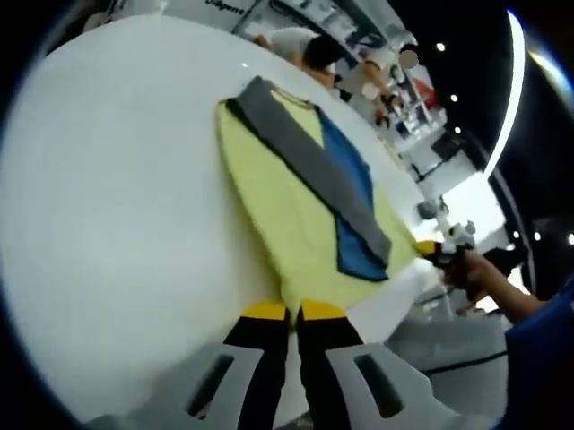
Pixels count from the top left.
depth to the surface at (387, 333):
187mm
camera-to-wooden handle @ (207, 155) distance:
wooden handle not visible
pixel of the garment:
(309, 210)
